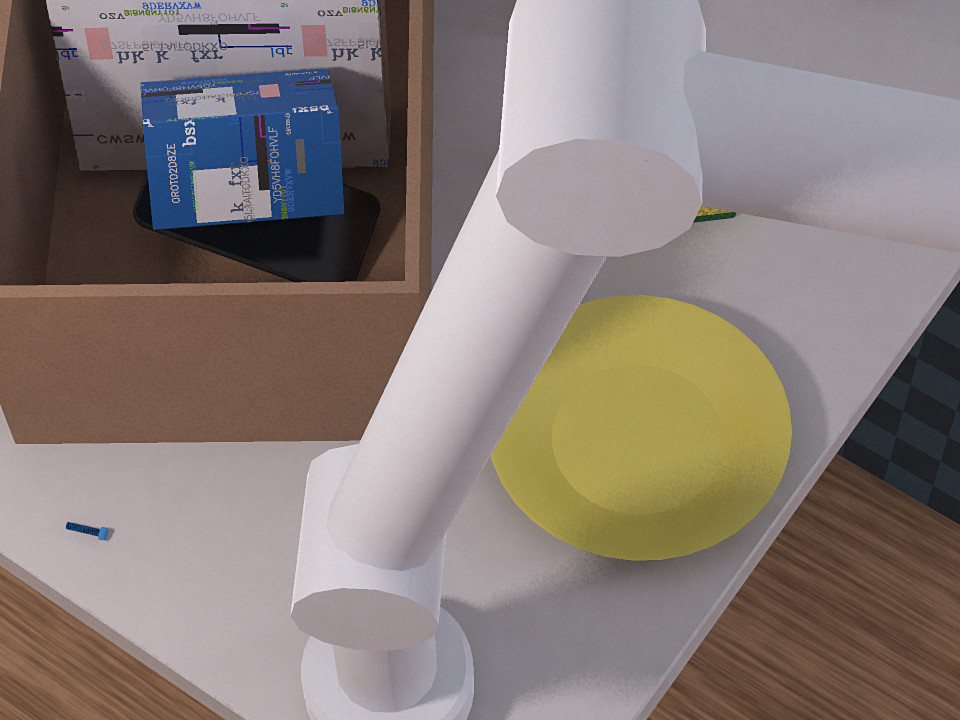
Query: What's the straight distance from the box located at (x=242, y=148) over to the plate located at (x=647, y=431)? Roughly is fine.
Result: About 0.3 m.
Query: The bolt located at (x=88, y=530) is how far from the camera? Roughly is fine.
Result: Somewhere near 1.4 m.
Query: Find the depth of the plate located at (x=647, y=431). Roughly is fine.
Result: Roughly 1.5 m.
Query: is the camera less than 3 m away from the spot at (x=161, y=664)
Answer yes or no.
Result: Yes
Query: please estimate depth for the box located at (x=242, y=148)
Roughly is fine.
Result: The box located at (x=242, y=148) sits about 1.4 m away.
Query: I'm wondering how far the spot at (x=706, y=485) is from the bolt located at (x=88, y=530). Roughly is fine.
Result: My estimate is 0.4 m.
